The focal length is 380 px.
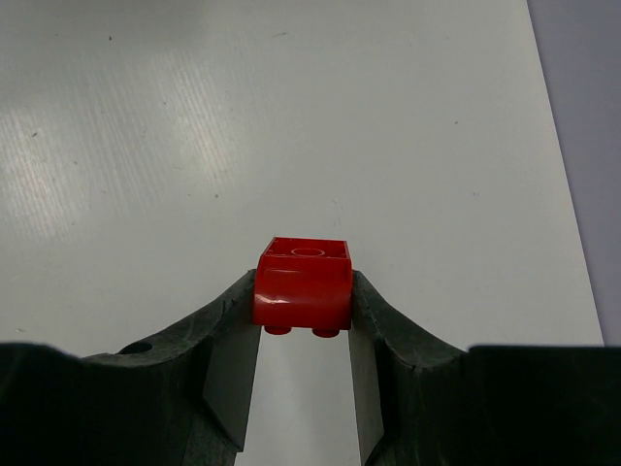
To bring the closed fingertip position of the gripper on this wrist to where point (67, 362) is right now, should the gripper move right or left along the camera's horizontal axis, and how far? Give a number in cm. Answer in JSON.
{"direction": "left", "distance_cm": 2.1}

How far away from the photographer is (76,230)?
29.7cm

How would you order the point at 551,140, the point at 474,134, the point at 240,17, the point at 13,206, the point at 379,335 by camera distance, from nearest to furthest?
the point at 379,335 < the point at 13,206 < the point at 240,17 < the point at 474,134 < the point at 551,140

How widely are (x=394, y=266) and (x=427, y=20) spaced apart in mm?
263

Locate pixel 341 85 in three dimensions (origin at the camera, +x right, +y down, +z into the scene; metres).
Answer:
(0.022, -0.141, 0.370)

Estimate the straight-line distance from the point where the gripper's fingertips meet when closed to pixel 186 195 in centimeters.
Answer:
21.0

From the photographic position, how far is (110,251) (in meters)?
0.305

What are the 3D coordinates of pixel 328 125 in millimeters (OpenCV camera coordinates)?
(10, -101, 366)

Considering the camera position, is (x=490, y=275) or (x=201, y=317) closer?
(x=201, y=317)

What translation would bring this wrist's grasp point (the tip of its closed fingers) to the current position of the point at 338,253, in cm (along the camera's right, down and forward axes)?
(1.3, -0.9, 0.5)

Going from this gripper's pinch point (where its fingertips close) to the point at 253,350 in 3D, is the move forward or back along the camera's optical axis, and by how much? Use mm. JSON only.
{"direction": "back", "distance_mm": 24}

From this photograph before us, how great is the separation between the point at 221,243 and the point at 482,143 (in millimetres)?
305

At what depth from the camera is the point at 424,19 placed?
401mm

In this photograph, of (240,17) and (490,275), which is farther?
(490,275)

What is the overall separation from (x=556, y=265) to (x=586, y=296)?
6.7cm

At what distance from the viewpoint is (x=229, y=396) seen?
92mm

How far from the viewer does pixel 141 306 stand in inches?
12.31

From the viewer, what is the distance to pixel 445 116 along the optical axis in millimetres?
410

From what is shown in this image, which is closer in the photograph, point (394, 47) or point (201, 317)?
point (201, 317)

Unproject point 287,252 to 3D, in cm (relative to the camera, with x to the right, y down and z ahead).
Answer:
(-1.2, 0.9, 15.2)

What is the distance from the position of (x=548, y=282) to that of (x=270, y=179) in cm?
36.1

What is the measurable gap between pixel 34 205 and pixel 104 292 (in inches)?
3.31

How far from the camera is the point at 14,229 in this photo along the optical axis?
28.4cm

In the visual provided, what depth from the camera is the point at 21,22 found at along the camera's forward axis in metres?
0.285

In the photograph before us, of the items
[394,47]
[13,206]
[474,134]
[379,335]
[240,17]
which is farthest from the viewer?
[474,134]

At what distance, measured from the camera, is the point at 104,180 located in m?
0.303

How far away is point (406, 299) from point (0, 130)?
376 mm
